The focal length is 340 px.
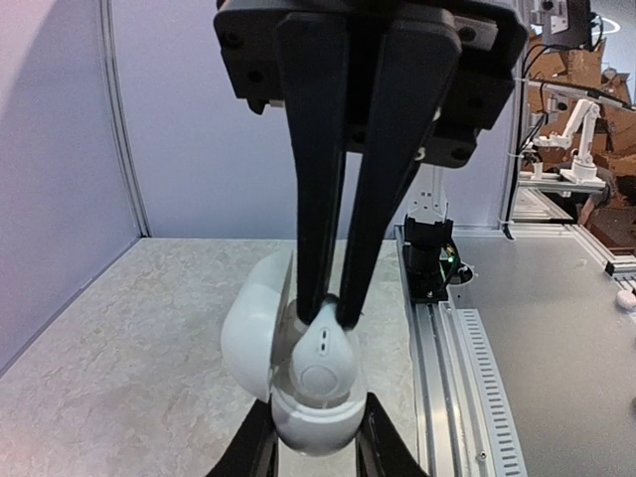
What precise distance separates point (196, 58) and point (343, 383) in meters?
0.853

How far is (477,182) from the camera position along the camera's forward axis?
760 millimetres

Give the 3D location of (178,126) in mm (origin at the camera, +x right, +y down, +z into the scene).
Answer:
(-358, -280, 806)

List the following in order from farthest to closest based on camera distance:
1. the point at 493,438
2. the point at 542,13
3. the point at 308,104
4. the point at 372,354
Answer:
1. the point at 542,13
2. the point at 372,354
3. the point at 493,438
4. the point at 308,104

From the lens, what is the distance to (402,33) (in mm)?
70

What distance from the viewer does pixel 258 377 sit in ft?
0.227

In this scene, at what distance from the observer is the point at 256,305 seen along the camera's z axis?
0.080 meters

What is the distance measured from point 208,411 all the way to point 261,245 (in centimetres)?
46.3

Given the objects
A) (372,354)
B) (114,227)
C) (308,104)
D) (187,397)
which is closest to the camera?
(308,104)

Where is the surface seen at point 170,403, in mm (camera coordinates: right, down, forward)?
(-201, 236, 401)

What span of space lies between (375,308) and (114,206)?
0.742 metres

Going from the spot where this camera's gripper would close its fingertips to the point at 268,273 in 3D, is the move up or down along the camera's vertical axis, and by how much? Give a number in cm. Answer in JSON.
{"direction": "up", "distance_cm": 4.2}

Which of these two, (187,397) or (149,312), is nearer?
(187,397)

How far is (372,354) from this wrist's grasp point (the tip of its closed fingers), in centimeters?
41.2

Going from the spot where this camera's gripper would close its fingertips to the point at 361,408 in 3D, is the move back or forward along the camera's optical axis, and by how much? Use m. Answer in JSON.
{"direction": "back", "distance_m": 0.019}

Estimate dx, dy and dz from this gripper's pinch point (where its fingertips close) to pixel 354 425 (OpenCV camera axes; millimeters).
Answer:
(9, -7, -21)

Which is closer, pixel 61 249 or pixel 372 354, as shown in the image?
pixel 372 354

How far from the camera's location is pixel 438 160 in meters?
0.130

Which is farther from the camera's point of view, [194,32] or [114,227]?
[114,227]

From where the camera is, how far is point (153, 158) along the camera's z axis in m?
0.856

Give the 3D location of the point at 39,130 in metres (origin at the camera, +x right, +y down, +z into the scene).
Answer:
(-0.605, -0.227, 0.547)

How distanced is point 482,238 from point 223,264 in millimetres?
622

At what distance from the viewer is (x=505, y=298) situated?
0.555 m

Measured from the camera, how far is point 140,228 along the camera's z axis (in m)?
0.943

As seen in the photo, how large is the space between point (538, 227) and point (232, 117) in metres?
0.856

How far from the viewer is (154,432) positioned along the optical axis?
0.355 meters

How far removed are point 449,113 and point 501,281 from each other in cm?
59.8
